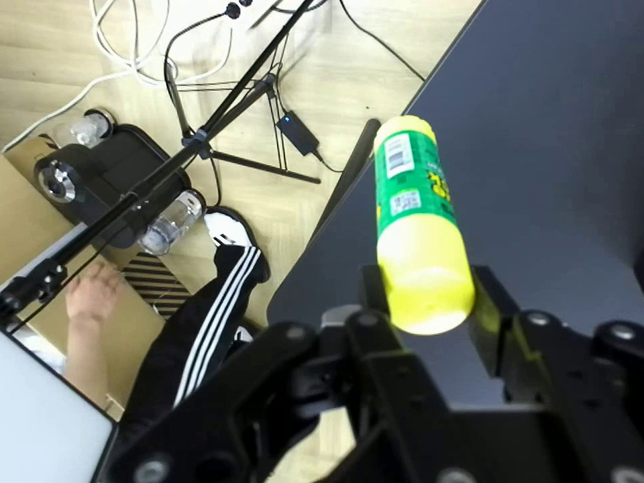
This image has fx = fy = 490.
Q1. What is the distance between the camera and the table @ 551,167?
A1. Approximately 45.8 cm

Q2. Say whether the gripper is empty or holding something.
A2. The gripper is holding something.

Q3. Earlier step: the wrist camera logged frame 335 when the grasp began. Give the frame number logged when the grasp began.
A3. Frame 335

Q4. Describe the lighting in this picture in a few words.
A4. Bright, with a washed-out floor

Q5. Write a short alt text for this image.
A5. A black robotic gripper holds a yellow and green glue stick by a dark tabletop, with a person's leg and cables on the floor below.

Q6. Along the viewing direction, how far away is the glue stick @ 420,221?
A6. Approximately 16.5 cm

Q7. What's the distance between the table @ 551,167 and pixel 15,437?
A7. Approximately 57.0 cm

